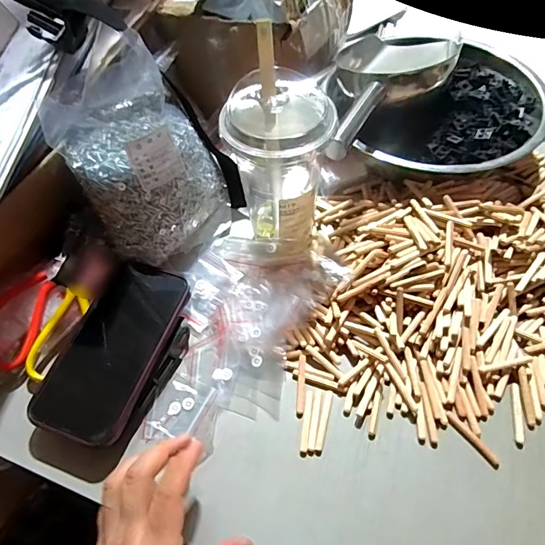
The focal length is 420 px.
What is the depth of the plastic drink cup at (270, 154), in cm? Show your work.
Edges: (258, 23), (302, 256)
True size ≈ 21.2 cm
Size in pixels = sqrt((302 - 258)^2 + (256 - 23)^2) = 237 px
Distance from the camera = focal length * true size / size in pixels = 420 * 21.2 / 237 = 37.6 cm
